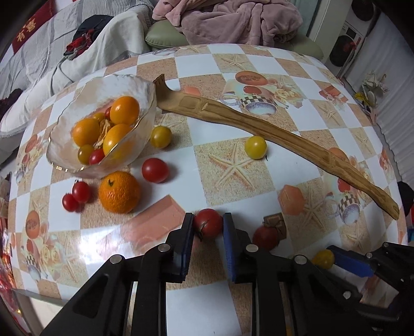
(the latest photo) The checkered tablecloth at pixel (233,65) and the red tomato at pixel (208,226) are 0.25 m apart.
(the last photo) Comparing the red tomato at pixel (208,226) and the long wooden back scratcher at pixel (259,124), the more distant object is the long wooden back scratcher.
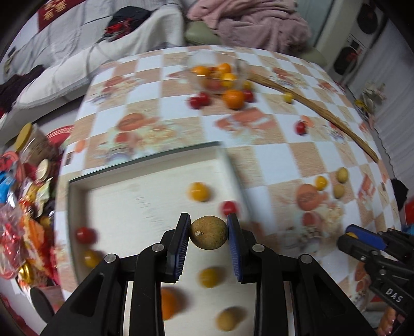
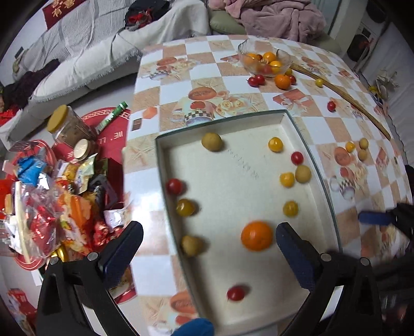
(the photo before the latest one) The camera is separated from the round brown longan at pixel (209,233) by 0.11 m.
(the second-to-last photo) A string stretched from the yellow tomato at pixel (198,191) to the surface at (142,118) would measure 0.16 m.
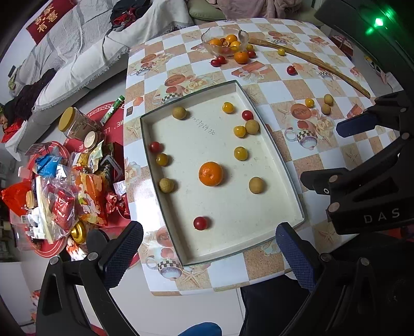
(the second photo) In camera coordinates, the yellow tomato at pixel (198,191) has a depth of 0.17 m.
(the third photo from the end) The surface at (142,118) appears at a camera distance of 0.23 m.
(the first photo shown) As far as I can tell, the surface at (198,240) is 0.12 m from the camera.
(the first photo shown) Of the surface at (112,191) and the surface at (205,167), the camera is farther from the surface at (205,167).
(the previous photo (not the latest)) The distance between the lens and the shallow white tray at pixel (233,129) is 0.24 m.
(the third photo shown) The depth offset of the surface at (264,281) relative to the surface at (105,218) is -0.17 m.
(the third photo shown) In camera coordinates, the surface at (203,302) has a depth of 0.17 m.
